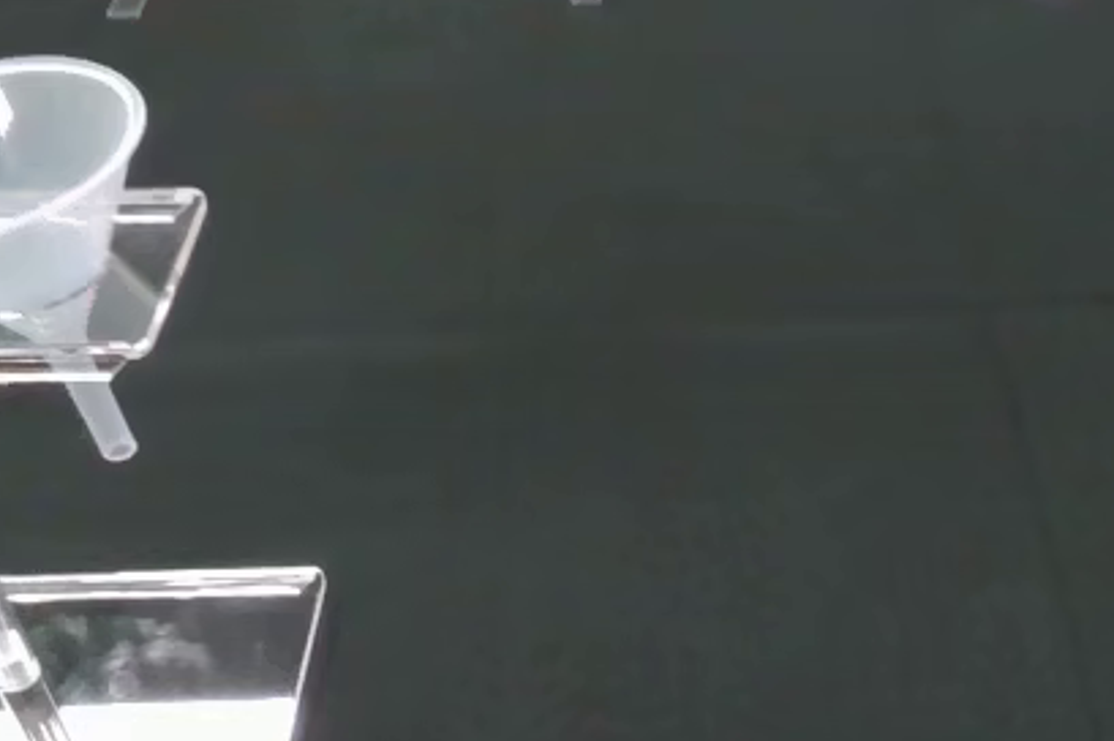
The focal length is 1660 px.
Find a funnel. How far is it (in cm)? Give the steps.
Position in the image: (25, 143)
Edge pixels: (29, 58), (29, 336)
Size in pixels = 336 - 58 = 278 px
Actual size ≈ 8.1 cm
Depth = focal length × actual size / size in pixels = 1660 × 8.1 / 278 = 48.4 cm
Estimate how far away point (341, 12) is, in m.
0.941
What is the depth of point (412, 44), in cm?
91.6
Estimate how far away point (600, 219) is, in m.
0.798
